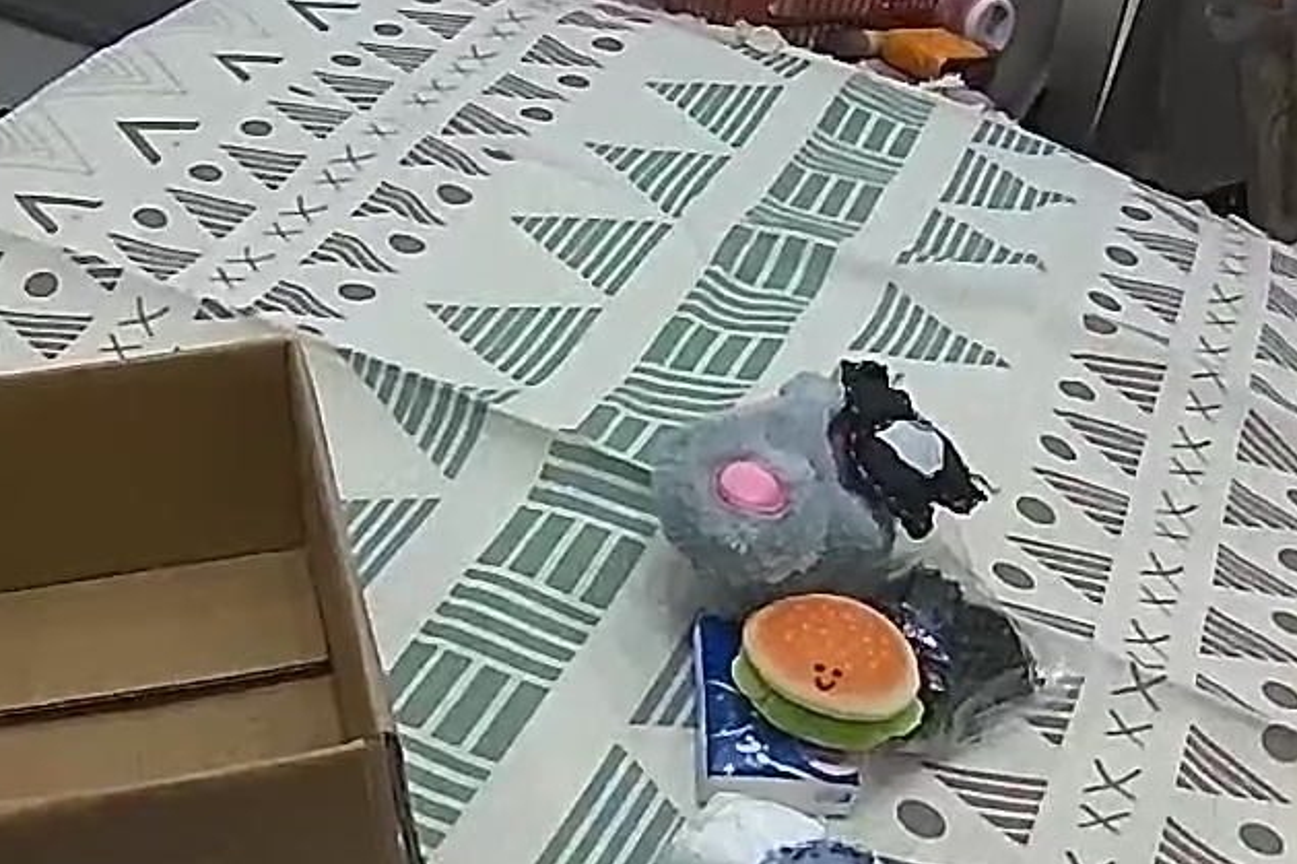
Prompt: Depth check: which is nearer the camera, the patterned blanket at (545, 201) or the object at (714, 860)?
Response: The object at (714, 860)

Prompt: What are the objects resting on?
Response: A patterned cloth

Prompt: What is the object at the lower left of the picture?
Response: An open cardboard box

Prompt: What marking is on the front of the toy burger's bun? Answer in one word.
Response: Face

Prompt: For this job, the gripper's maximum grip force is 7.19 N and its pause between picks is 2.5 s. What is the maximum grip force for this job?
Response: The maximum grip force is 7.19 N.

